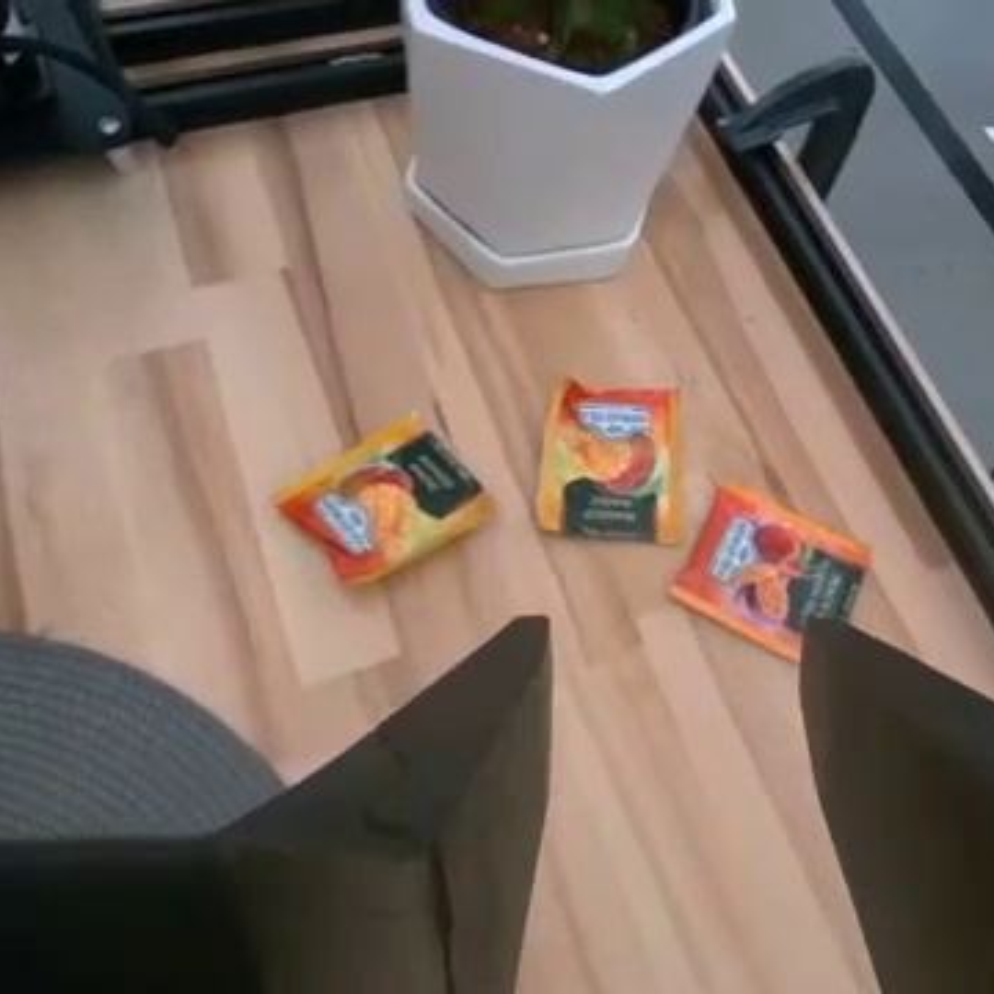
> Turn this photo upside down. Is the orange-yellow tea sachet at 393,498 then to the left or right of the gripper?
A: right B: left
A: right
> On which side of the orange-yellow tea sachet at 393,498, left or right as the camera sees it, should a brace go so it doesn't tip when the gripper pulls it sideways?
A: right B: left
A: right
